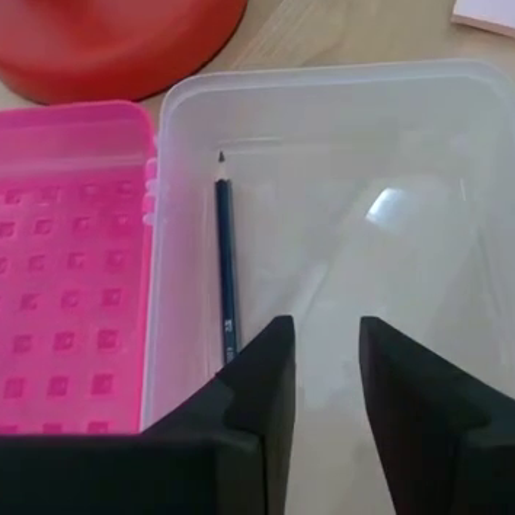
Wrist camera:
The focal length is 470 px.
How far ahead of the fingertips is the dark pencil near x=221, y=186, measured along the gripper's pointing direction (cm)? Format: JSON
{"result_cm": 9.7}
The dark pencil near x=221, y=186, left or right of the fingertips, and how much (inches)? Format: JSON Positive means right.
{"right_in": -1.5}
